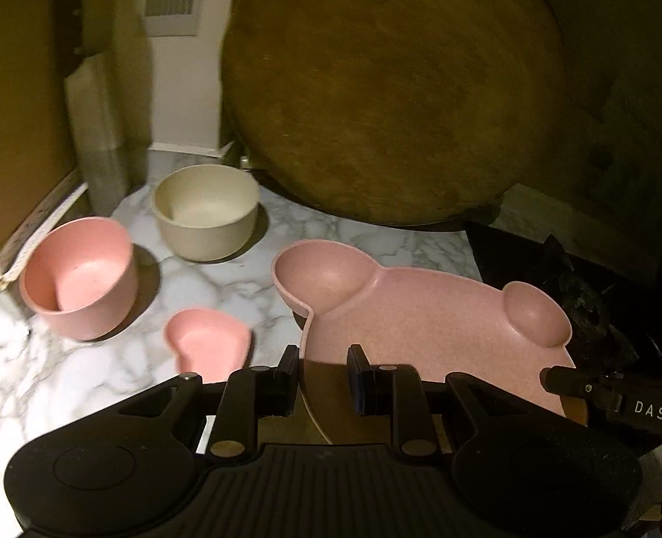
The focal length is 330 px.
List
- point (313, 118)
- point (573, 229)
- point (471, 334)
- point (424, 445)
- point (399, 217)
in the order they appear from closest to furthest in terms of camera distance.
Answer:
point (424, 445) → point (471, 334) → point (313, 118) → point (399, 217) → point (573, 229)

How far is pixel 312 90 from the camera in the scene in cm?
29.3

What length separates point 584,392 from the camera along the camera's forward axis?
0.145 m

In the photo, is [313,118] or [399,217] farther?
[399,217]

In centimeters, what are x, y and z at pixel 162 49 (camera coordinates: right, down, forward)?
(-18.6, -24.6, 26.6)

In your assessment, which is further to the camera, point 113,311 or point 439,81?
point 439,81

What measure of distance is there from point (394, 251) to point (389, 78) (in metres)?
0.203

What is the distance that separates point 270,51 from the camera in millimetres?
261

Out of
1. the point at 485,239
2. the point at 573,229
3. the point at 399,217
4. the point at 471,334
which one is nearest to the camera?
the point at 471,334

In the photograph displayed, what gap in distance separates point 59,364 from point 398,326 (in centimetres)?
27.8

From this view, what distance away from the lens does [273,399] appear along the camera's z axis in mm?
93

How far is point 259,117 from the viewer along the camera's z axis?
31.5 centimetres

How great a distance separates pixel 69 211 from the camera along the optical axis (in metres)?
0.253

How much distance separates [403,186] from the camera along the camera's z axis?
37.5 centimetres

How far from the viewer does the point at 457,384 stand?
0.087 metres

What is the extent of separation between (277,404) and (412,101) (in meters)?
0.310

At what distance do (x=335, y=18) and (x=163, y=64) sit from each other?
19.8 cm

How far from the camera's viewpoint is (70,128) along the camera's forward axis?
0.764ft

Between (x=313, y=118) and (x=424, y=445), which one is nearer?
(x=424, y=445)

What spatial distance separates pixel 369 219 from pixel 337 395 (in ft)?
0.987

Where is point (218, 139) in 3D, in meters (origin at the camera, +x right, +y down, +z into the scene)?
(-0.135, -0.157, 0.358)

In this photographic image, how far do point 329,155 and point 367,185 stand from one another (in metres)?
0.058

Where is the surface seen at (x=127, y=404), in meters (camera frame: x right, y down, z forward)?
(-0.053, 0.035, 0.068)
